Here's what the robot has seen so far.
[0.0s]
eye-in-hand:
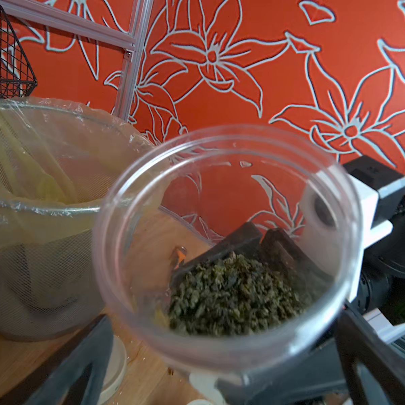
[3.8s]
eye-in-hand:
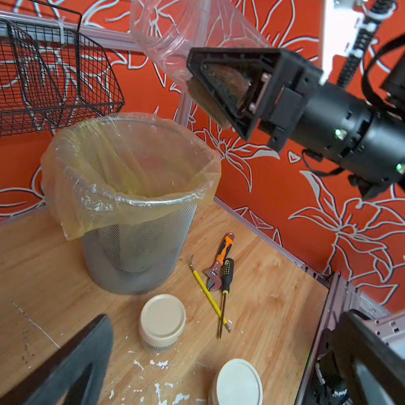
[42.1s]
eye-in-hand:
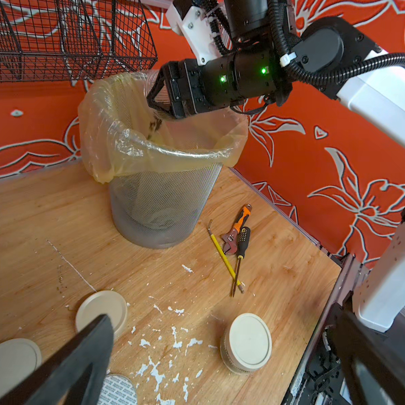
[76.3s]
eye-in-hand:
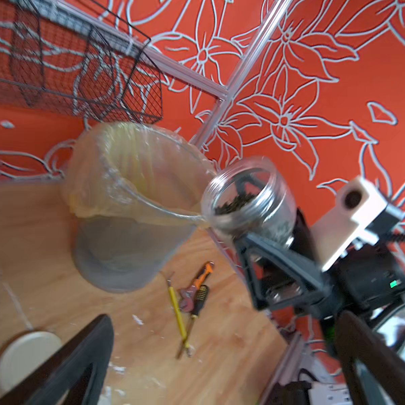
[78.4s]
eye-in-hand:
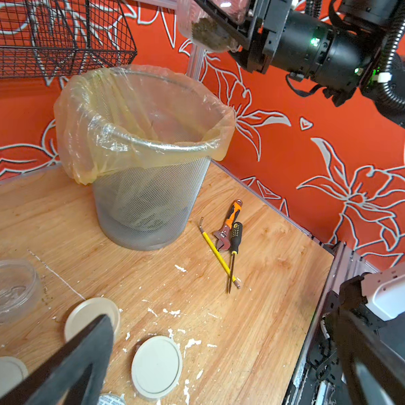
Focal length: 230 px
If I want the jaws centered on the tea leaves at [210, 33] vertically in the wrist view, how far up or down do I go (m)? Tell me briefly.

Roughly 0.130 m up.

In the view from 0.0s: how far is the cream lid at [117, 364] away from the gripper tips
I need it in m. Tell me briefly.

The fingertips are 0.314 m from the cream lid at [117, 364].

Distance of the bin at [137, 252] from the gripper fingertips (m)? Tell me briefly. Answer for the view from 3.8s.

0.368 m in a straight line.

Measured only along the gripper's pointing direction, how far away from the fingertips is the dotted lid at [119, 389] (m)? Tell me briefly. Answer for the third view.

0.123 m from the fingertips.

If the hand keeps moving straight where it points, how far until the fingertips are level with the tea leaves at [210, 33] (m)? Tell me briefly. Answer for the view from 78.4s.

0.282 m more.

